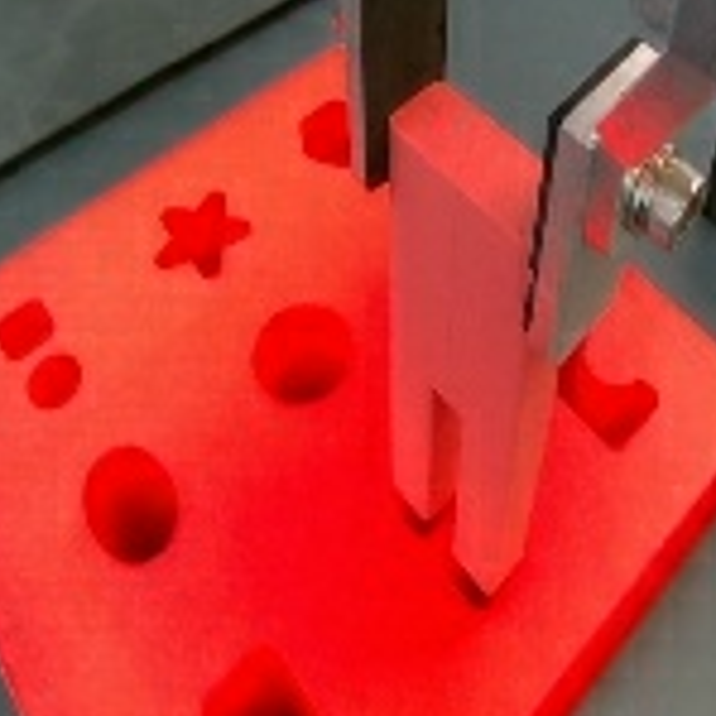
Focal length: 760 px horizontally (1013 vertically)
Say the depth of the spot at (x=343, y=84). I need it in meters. 0.347 meters
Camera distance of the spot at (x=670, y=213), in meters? 0.102 meters
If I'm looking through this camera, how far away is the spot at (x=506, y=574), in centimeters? 20.1 centimeters
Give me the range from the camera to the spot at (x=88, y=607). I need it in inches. 9.0 inches
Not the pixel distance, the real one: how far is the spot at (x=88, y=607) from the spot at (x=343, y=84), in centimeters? 20.4 centimeters
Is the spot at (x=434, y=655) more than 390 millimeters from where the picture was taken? Nope
